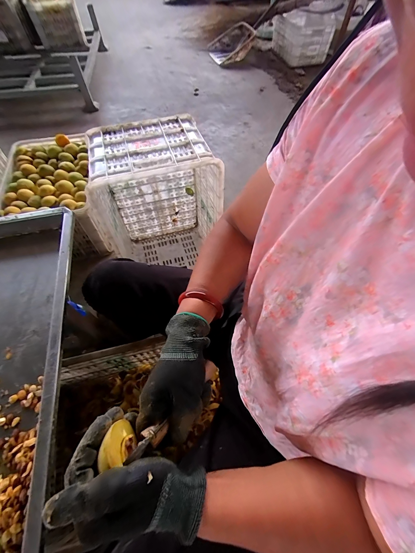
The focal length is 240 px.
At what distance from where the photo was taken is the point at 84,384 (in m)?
0.746

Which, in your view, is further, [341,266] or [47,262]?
[47,262]

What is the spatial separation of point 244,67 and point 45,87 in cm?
162.9

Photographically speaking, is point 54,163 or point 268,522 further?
point 54,163

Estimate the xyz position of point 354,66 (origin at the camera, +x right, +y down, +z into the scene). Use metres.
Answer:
(0.120, -0.173, 0.200)

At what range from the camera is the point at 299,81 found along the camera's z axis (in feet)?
6.933

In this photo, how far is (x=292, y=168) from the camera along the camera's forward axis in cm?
25.2

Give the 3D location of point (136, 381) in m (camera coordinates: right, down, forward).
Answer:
(-0.212, 0.312, 0.725)

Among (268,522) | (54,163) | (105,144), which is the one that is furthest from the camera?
(54,163)

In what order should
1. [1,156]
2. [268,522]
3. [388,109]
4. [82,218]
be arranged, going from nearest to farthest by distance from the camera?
[388,109] < [268,522] < [82,218] < [1,156]

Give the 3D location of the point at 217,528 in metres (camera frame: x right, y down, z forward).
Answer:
(0.009, 0.223, 0.216)

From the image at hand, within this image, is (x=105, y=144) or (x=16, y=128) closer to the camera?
(x=105, y=144)

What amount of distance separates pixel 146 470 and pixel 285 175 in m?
0.311

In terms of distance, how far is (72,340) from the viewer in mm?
708

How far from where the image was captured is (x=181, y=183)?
937 mm

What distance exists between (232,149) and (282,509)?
1.580 m

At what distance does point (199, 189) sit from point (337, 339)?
820mm

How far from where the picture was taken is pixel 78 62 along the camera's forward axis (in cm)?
176.5

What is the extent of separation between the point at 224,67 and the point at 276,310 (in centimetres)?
266.7

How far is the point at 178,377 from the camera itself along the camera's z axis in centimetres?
27.0

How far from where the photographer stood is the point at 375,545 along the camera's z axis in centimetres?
22.4

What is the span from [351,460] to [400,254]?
0.185 metres

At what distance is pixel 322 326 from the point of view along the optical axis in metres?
0.237
